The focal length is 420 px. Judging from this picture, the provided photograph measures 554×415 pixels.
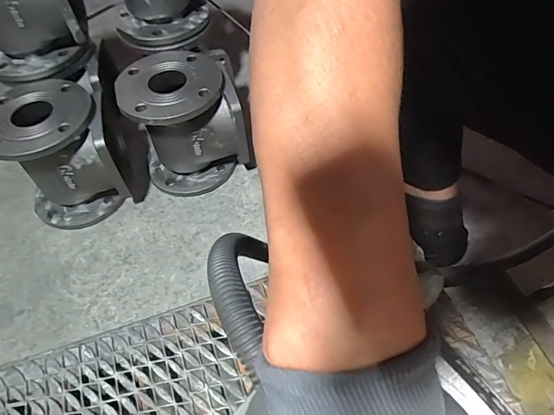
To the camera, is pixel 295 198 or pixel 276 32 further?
pixel 276 32

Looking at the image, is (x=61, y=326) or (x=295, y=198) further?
(x=61, y=326)

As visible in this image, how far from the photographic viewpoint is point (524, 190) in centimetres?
79.4

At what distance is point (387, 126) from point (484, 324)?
0.54 m

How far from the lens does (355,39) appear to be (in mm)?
183

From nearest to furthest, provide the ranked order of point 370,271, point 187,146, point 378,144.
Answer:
1. point 370,271
2. point 378,144
3. point 187,146

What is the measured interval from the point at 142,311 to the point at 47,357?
22.9 cm

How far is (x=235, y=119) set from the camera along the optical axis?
26.77 inches

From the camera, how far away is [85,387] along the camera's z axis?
412 millimetres

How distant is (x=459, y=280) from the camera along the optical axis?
616 mm

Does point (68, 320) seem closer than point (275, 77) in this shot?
No

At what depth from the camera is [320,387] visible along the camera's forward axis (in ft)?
0.51

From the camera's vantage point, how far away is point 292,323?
0.543 ft

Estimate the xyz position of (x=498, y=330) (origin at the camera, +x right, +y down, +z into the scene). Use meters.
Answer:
(0.325, 0.181, 0.610)

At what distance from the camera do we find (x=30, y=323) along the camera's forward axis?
65.0cm

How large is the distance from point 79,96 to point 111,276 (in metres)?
0.29

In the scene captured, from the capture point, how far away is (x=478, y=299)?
24.41 inches

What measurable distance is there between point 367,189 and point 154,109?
1.741ft

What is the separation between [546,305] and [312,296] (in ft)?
2.01

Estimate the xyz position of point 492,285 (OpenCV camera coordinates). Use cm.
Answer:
(31.7, 11.4, 61.3)

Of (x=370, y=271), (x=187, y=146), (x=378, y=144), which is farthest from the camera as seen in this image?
(x=187, y=146)

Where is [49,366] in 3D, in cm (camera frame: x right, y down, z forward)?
(-23.2, 16.2, 42.4)
